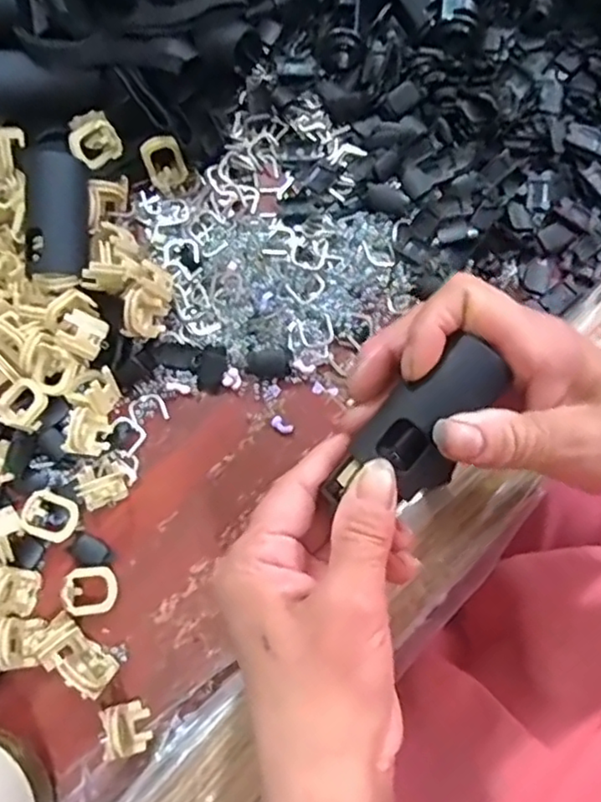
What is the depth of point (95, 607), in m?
0.29
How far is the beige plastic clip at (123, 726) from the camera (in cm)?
27.6
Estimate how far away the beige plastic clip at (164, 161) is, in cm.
34.8
